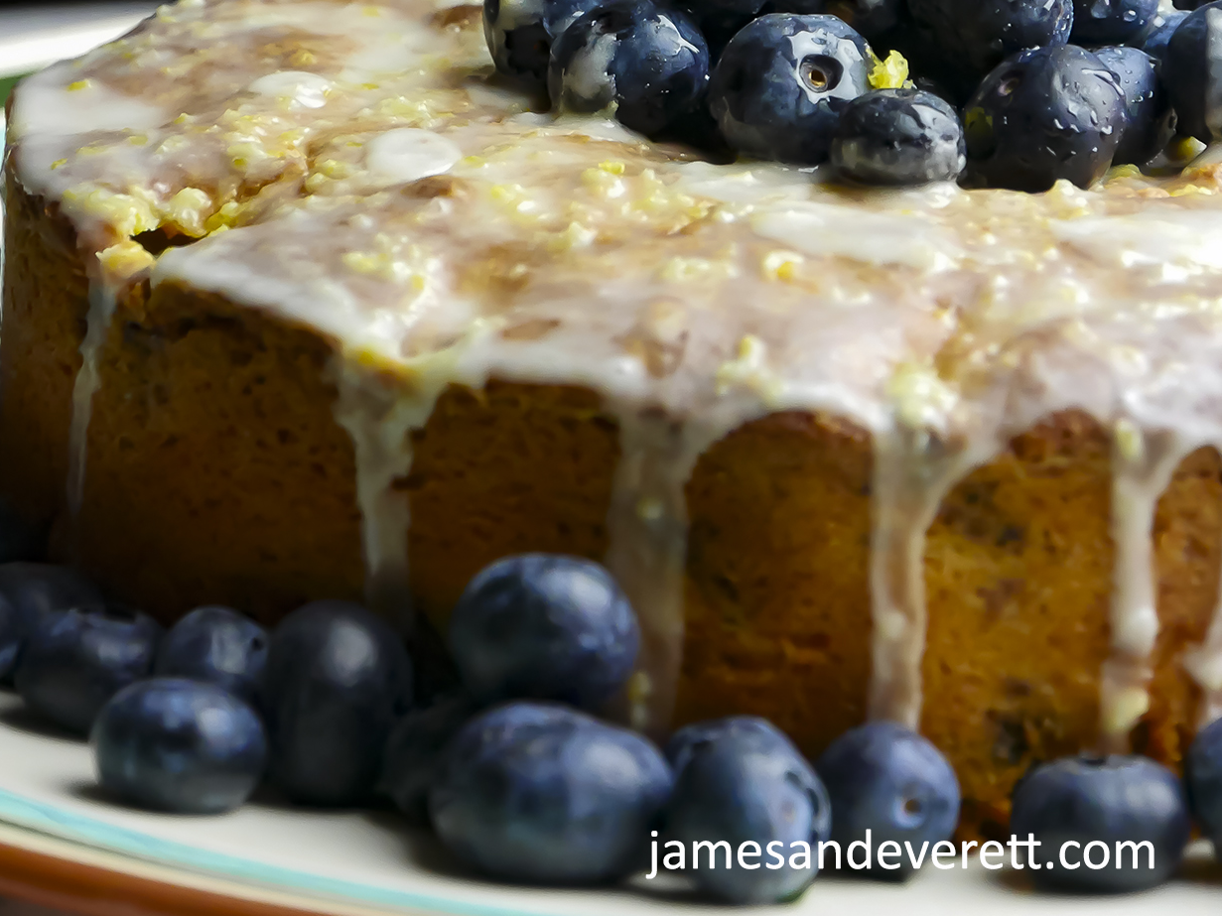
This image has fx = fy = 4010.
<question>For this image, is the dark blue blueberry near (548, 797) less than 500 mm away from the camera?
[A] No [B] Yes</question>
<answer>B</answer>
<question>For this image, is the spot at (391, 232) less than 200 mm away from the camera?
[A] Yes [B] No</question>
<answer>B</answer>
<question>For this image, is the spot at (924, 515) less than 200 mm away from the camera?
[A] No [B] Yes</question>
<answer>A</answer>
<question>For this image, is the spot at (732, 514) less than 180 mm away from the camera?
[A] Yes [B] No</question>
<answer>B</answer>
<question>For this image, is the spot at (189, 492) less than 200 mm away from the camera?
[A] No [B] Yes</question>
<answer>A</answer>
